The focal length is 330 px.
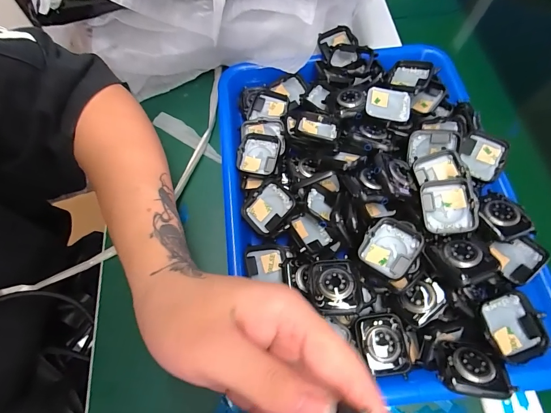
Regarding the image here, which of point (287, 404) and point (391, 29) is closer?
point (287, 404)

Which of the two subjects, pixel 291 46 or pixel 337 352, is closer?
pixel 337 352

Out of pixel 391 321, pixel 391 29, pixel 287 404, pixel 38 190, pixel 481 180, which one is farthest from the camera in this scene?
pixel 391 29

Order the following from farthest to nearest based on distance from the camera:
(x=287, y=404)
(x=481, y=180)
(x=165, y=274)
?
(x=481, y=180), (x=165, y=274), (x=287, y=404)

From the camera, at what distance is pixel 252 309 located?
16.0 cm

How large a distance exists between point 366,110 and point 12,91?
11.03 inches

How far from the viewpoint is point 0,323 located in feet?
0.93

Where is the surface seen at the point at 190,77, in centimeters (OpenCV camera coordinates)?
(-9.7, -14.8, 37.5)

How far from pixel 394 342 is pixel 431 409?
0.06 m

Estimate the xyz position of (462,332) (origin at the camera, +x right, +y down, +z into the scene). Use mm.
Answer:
(142, 96, 254)

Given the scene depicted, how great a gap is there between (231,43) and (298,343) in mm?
311

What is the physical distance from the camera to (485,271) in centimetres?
23.1

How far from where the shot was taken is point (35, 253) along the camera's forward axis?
1.041ft

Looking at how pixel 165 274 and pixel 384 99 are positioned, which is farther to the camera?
pixel 384 99

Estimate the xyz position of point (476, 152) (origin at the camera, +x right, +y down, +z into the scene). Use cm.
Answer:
(18.1, -4.9, 30.3)

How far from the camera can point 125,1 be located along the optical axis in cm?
26.5

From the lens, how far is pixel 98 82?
27.6 centimetres

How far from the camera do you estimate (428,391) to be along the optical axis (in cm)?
23.2

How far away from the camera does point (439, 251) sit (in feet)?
0.84

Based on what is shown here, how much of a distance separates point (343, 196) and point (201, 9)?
212mm

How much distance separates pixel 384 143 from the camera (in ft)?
0.94

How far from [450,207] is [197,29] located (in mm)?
271

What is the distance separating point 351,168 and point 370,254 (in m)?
0.07
